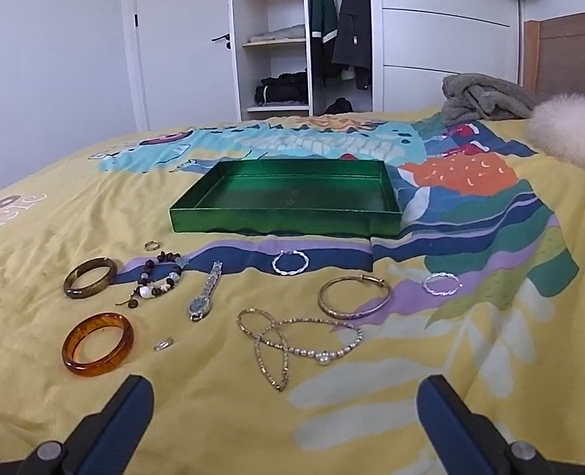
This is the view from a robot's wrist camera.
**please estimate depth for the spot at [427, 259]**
The spot at [427, 259] sits about 14.2 inches away.

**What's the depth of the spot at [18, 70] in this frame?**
The depth is 57.3 inches.

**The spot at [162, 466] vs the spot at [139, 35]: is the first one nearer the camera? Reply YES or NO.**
YES.

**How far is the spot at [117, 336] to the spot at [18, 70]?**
Somewhere around 86.6 inches.

